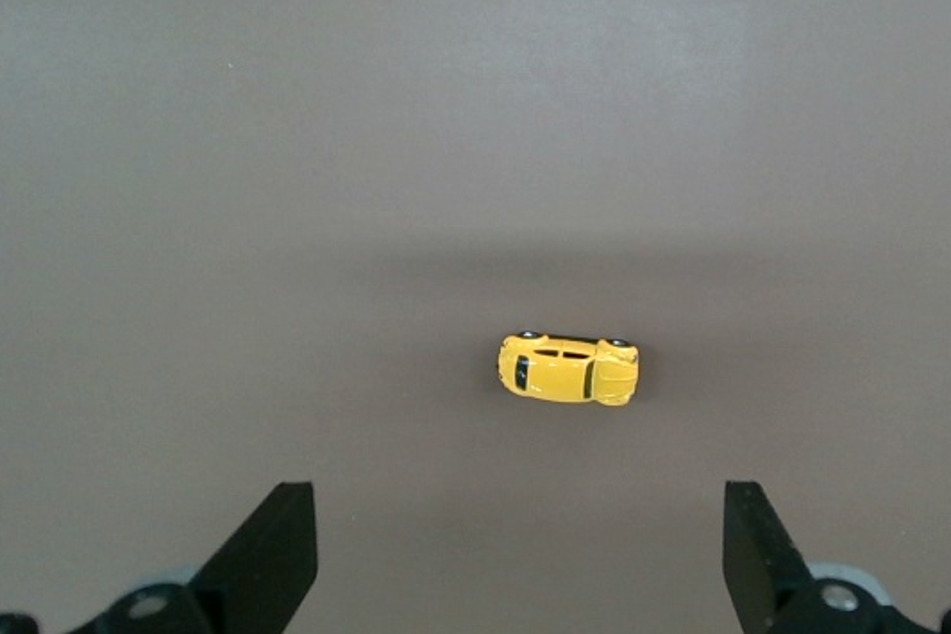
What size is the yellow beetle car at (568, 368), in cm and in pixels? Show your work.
Real size ≈ 10.6 cm
Edges: (497, 361), (638, 375)
Size in the image = √((638 - 497)² + (375 - 361)²) = 142 px
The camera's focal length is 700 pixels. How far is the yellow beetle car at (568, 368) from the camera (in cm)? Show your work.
Distance from the camera = focal length × real size / size in the image = 700 × 10.6 / 142 = 52.3 cm
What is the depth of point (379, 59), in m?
0.51
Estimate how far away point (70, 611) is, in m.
0.59
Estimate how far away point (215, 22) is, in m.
0.51
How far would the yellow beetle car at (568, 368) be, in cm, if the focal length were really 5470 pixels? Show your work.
Distance from the camera = focal length × real size / size in the image = 5470 × 10.6 / 142 = 408.3 cm
